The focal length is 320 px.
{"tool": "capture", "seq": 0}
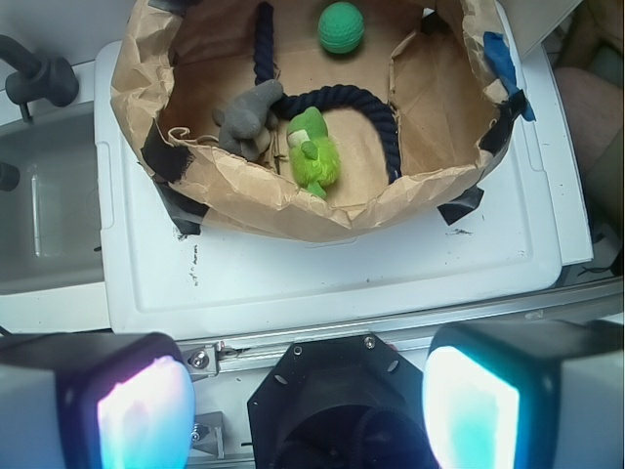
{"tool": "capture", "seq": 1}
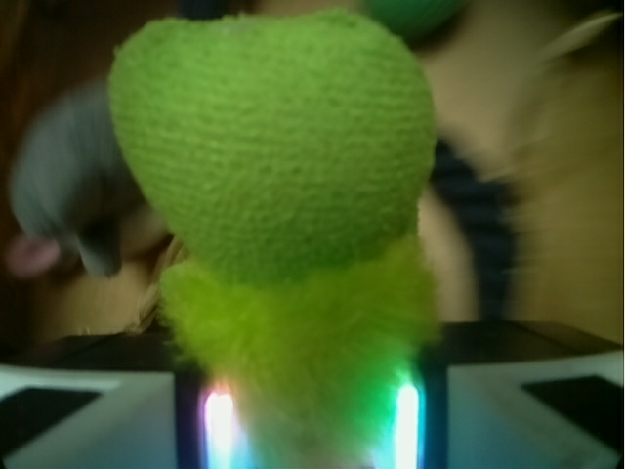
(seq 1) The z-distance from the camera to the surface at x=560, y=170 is 10.4 cm.
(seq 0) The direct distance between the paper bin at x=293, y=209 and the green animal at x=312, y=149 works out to 10.3 cm.
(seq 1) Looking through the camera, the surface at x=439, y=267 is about 11.0 cm away.
